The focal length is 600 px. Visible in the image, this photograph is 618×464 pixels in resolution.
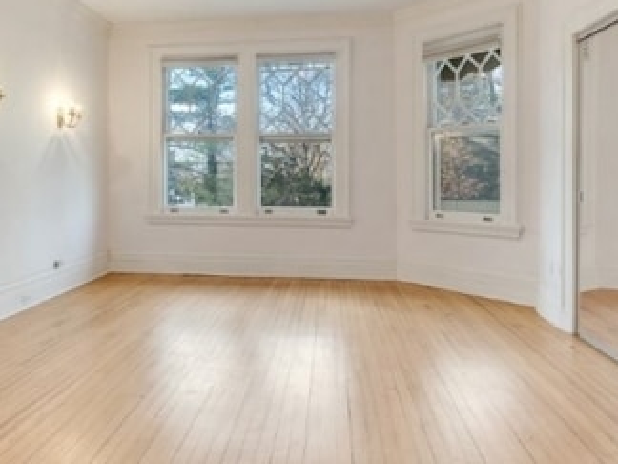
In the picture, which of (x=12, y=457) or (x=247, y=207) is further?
(x=247, y=207)

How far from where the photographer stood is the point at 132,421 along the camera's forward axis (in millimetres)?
2715

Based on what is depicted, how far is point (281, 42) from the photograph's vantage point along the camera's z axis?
6108 millimetres

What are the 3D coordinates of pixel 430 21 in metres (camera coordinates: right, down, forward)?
(1.15, -2.04, 5.73)

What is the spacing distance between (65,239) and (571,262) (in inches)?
165

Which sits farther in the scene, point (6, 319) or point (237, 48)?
point (237, 48)

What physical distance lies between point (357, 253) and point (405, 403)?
3.33 meters

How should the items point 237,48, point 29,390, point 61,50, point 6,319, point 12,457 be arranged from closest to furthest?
point 12,457, point 29,390, point 6,319, point 61,50, point 237,48

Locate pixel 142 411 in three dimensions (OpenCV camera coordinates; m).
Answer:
(-0.79, 0.83, 2.82)

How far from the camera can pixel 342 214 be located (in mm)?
6283

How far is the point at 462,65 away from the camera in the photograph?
18.5 ft

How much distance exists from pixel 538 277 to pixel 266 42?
3423 millimetres

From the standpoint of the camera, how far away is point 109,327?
425 cm

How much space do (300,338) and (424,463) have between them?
5.70ft

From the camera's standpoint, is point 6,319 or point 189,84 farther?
point 189,84

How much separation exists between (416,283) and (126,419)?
3.87 m

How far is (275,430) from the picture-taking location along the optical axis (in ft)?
8.81

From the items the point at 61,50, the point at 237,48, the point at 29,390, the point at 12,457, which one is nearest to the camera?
the point at 12,457

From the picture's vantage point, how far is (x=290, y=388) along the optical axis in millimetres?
3186

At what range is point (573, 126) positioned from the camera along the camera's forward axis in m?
4.26

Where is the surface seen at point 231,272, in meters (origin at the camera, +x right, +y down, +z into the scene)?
(-0.85, 0.41, 6.41)

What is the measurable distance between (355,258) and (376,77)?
188 cm

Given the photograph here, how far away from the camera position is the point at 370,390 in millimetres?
3206
